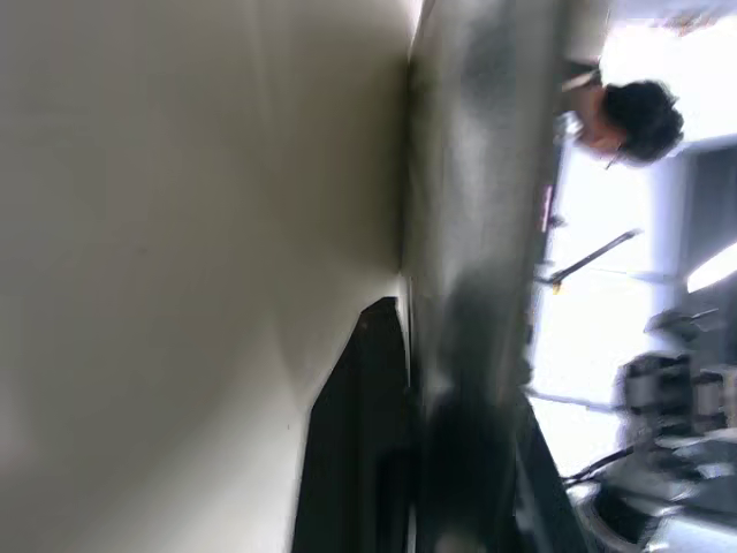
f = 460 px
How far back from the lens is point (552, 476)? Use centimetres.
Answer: around 6.3 cm
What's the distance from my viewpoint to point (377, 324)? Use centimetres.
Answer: around 7.8 cm
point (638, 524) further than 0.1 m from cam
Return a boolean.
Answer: true
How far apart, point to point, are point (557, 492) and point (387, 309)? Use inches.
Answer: around 1.6 in
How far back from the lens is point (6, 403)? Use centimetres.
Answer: around 6.2 cm
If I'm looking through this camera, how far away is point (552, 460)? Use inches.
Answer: around 2.5 in
